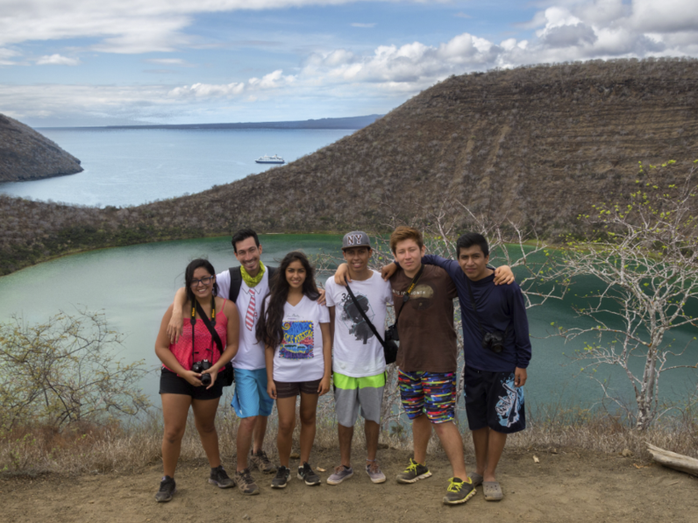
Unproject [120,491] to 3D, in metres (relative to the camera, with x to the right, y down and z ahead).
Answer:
(-1.72, 1.73, 3.78)

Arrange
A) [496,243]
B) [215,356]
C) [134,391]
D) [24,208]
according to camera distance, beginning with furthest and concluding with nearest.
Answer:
[24,208]
[134,391]
[496,243]
[215,356]

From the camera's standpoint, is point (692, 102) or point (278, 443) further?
point (692, 102)

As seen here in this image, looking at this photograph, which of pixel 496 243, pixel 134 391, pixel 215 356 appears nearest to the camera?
pixel 215 356

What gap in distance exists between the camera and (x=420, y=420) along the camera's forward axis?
3.71 metres

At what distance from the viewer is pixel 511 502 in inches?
139

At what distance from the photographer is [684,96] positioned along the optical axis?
36.7 metres

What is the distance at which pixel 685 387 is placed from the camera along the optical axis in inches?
485

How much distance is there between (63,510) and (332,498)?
73.9 inches

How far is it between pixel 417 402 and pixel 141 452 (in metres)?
2.52

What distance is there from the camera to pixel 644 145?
35733mm

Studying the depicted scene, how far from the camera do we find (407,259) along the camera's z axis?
3458mm

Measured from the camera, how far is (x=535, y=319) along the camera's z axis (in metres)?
17.1

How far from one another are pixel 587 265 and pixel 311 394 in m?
5.56

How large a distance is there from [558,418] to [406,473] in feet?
16.0

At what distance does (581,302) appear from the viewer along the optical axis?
747 inches

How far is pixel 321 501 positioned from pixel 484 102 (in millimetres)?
42974

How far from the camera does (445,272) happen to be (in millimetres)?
3523

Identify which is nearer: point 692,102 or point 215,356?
point 215,356

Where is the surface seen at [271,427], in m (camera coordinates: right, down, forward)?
(-1.03, 2.19, 6.69)

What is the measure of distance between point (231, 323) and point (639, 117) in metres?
41.5

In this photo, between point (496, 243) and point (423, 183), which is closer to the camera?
point (496, 243)

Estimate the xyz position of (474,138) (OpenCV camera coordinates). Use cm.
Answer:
(984, -963, 4036)
